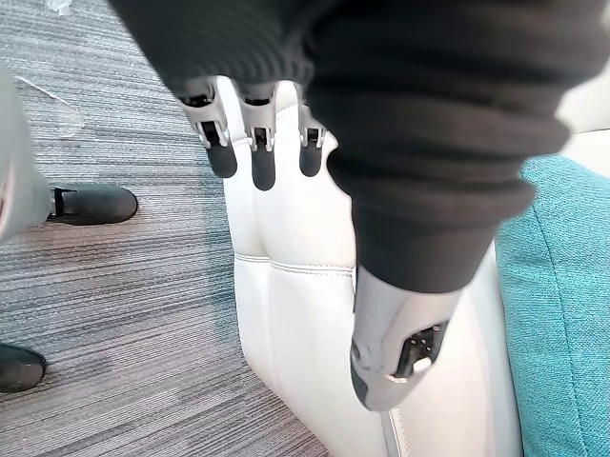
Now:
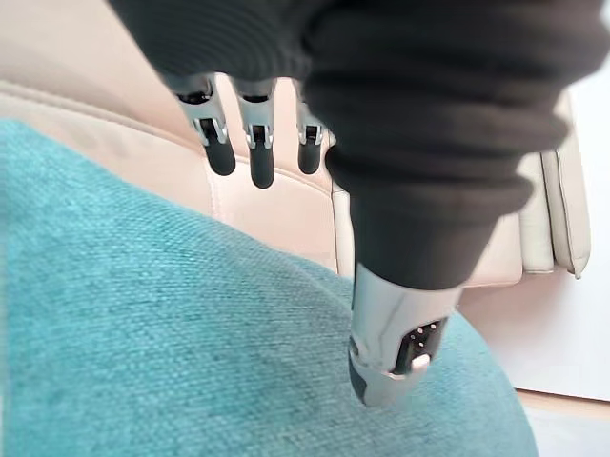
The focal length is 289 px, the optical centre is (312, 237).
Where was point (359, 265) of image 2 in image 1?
on the gripper
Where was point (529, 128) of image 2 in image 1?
on the gripper
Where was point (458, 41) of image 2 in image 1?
on the gripper
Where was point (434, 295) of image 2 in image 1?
on the gripper
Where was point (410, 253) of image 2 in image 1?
on the gripper
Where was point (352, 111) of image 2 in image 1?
on the gripper
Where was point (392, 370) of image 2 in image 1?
on the gripper
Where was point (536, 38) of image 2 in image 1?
on the gripper
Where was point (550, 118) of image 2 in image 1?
on the gripper
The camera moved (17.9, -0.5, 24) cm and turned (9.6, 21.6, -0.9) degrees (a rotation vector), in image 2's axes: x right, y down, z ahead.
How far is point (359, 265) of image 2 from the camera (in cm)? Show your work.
Match in image 1: it moves with the camera, so can't triangulate
Estimated depth ≈ 7.2 cm
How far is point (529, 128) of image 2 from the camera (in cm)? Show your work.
Match in image 1: it moves with the camera, so can't triangulate
Estimated depth ≈ 5.1 cm
